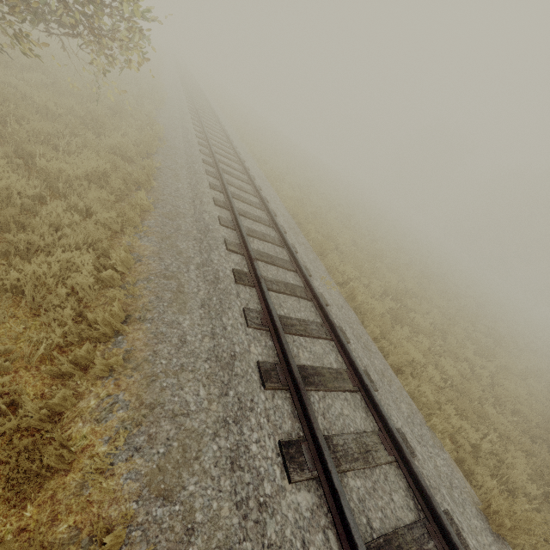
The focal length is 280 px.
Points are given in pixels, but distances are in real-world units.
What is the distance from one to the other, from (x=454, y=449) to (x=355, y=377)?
356 centimetres

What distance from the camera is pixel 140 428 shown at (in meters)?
2.81

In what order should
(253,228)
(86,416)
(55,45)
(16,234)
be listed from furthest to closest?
1. (55,45)
2. (253,228)
3. (16,234)
4. (86,416)

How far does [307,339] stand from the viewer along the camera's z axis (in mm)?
5125

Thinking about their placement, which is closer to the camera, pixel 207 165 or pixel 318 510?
pixel 318 510

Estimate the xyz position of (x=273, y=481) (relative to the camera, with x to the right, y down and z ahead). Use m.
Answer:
(-0.01, 2.19, 2.91)

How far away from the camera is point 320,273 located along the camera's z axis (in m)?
8.30

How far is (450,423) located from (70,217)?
349 inches

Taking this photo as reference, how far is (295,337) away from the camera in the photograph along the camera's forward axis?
4992mm

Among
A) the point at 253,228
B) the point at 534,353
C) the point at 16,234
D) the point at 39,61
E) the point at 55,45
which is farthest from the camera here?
the point at 534,353

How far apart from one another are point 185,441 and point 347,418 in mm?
2451

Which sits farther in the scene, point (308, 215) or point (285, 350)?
point (308, 215)

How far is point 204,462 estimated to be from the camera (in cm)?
283

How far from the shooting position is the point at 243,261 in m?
6.06

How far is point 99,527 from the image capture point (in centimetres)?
215

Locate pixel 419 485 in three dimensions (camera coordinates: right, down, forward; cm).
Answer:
(194, 281, 368)

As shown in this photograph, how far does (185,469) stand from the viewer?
269 centimetres

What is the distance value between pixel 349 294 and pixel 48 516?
23.9 feet

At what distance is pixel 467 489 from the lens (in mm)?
4648

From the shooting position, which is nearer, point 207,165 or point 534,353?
point 207,165

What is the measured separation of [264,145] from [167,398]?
24.2 m

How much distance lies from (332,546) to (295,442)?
37.5 inches
